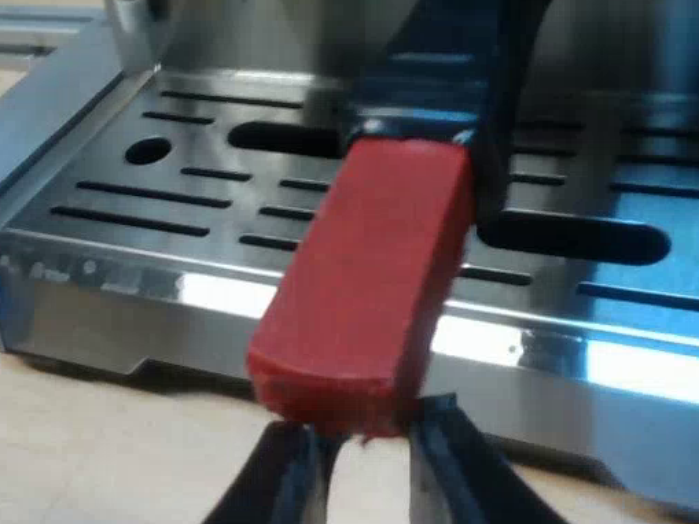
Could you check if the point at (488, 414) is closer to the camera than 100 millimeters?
No
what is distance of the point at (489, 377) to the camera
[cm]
That's 22.9 centimeters.
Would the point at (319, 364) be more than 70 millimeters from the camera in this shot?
Yes
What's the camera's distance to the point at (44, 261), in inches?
The depth is 11.5 inches.
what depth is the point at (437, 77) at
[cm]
Approximately 15.6 centimeters.
